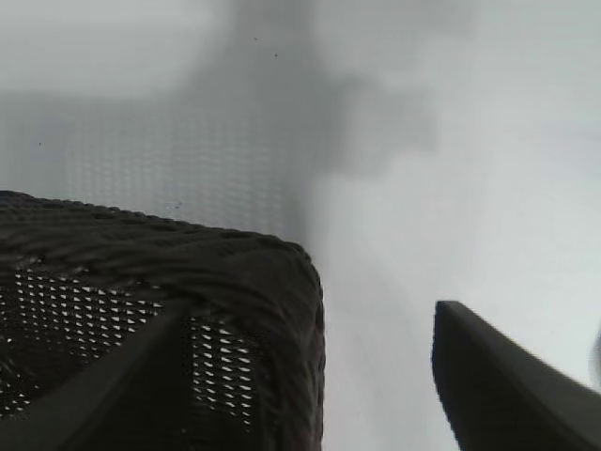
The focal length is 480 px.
Q: Camera-to-point <381, 48> range?
A: 12 in
Q: Check whether the distance from the camera to point <294, 192> is below 30 in. Return a boolean.
A: true
Q: What's nearer the camera in this picture, point <263, 36> or point <507, 232>?
A: point <507, 232>
Q: Give the depth of point <319, 266> relative to the camera.
A: 12 in
